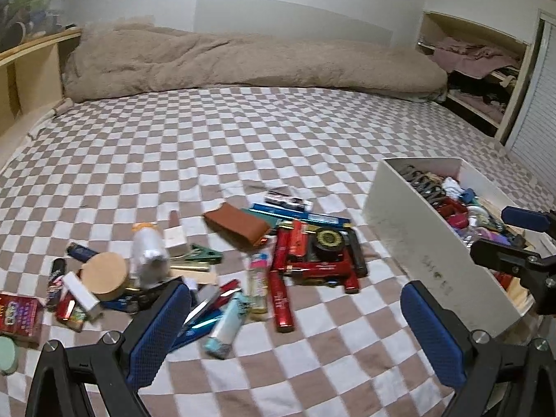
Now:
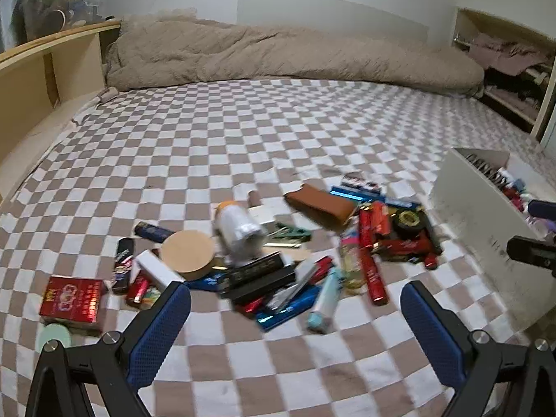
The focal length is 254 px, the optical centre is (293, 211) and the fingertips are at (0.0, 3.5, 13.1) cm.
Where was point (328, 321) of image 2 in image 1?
[226, 346]
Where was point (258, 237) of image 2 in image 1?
[162, 262]
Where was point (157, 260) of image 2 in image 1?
[78, 281]
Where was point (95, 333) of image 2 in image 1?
[34, 345]
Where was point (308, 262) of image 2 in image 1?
[212, 287]
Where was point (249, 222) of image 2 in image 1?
[155, 246]
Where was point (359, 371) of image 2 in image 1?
[254, 399]
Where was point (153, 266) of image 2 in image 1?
[75, 286]
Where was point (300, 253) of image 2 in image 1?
[206, 276]
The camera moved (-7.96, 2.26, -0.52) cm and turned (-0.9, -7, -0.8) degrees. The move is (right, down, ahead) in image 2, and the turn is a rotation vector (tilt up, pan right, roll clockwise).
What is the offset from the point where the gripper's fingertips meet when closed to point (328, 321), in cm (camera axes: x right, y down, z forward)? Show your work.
In image 1: (226, 346)
Lens distortion: too large to triangulate
Estimated depth: about 24.5 cm
Right of the camera: about 3.6 cm
Down from the camera: about 11.4 cm
From the fingertips = (right, down, depth) - fingertips = (3.6, 11.4, 24.5) - (0.0, 3.5, 13.1) = (3.6, 7.9, 11.4) cm
Between the fingers? no
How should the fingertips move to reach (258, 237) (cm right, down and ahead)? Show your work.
In image 1: (162, 262)
Lens distortion: too large to triangulate
Estimated depth: about 27.6 cm
Right of the camera = (x - centre x) * depth / focal length = (258 - 293) * 27.6 / 254 = -3.8 cm
Down from the camera = (y - centre y) * depth / focal length = (237 - 211) * 27.6 / 254 = 2.8 cm
From the fingertips = (right, down, depth) - fingertips = (-3.8, 2.8, 27.6) - (0.0, 3.5, 13.1) = (-3.8, -0.7, 14.5) cm
Between the fingers? no
